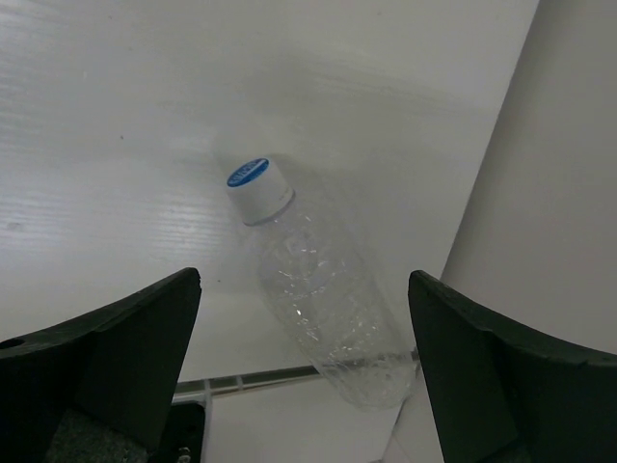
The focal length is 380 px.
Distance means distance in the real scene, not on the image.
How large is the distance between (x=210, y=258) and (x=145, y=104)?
0.097m

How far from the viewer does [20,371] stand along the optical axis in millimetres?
61

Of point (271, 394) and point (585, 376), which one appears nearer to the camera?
point (585, 376)

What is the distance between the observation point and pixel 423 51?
0.773 feet

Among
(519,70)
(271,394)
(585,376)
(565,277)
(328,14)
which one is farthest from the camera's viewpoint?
(271,394)

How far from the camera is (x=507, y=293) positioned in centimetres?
28.8

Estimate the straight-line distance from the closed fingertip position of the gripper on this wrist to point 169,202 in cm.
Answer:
10.6

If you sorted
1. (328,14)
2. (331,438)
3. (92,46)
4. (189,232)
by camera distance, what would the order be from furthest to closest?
(331,438), (189,232), (328,14), (92,46)

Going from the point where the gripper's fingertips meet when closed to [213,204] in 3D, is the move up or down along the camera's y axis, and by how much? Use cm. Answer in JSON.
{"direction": "up", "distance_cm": 3.3}

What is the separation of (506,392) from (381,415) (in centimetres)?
34.0

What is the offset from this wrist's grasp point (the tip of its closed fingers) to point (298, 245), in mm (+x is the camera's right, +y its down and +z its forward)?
(-7, -8, 109)

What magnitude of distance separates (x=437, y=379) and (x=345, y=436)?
0.971 feet

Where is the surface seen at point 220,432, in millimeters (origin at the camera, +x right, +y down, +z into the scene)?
(-77, 161, 296)

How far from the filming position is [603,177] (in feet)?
0.767

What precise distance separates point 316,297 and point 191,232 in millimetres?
106

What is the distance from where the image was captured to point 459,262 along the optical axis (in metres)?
0.327

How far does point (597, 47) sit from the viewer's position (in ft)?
0.786

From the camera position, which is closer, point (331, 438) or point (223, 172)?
point (223, 172)

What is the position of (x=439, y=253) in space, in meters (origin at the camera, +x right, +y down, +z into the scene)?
(0.102, 0.020, 0.315)

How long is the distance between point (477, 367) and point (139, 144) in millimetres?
185

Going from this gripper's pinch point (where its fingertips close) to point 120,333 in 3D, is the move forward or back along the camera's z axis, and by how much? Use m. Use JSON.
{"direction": "back", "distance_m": 0.058}

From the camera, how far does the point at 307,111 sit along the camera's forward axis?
0.223m

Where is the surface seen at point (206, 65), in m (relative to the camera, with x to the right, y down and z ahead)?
(-0.056, -0.084, 0.192)

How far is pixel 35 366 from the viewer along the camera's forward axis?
0.063 metres

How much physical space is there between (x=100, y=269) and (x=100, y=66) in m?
0.108

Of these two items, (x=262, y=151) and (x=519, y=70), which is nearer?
(x=262, y=151)

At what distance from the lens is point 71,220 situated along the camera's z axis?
0.646 feet
